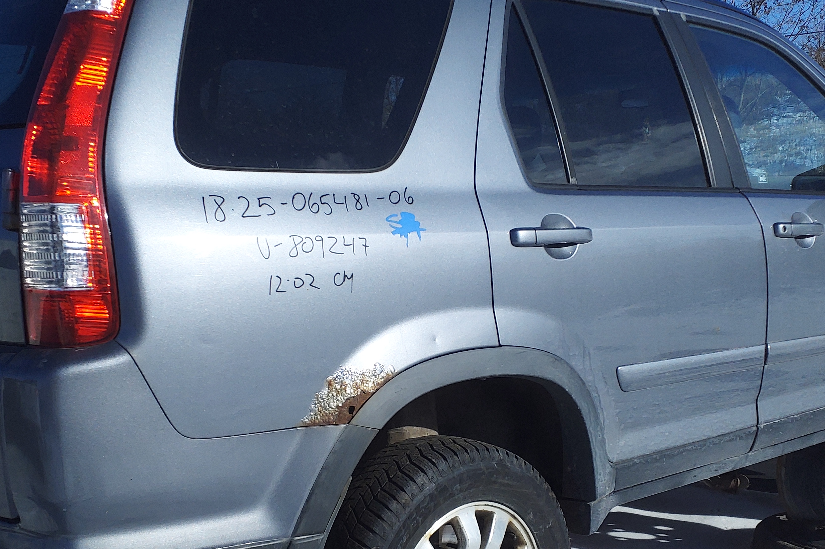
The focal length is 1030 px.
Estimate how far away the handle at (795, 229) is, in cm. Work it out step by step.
Opposite edges: (773, 231), (823, 229)
Real span ~ 14.1 cm
Apparent span = sqrt((823 - 773)**2 + (231 - 229)**2) = 50 px
Depth = focal length * real span / apparent span = 1030 * 14.1 / 50 = 290.5 cm
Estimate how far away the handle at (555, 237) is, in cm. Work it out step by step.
Opposite edges: (509, 237), (592, 237)
Real span ~ 17.6 cm
Apparent span = 592 - 509 = 83 px
Depth = focal length * real span / apparent span = 1030 * 17.6 / 83 = 218.4 cm
